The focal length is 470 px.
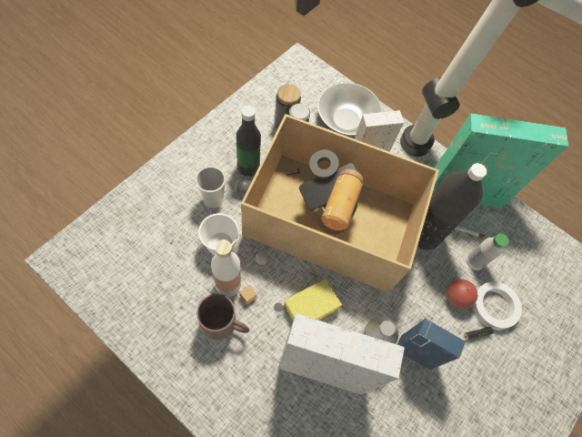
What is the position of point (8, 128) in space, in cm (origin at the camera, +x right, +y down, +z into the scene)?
(-133.8, -42.4, 221.6)

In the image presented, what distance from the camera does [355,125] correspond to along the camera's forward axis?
4.325 ft

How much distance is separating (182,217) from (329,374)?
525mm

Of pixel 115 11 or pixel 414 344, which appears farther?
pixel 115 11

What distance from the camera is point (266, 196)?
119.9 centimetres

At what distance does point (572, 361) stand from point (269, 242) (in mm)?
754

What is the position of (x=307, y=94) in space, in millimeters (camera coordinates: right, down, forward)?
(49, -360, 1357)

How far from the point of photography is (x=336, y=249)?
3.339 feet

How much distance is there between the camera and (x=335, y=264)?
42.92 inches

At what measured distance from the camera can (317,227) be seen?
1173mm

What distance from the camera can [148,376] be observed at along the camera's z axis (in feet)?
3.26

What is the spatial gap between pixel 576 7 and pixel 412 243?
55.8 centimetres

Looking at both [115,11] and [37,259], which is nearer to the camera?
[37,259]

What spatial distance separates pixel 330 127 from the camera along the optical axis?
4.098 feet

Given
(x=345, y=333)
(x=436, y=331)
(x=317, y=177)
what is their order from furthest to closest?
(x=317, y=177)
(x=436, y=331)
(x=345, y=333)

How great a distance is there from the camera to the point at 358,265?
104.5 centimetres

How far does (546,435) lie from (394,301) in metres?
0.42
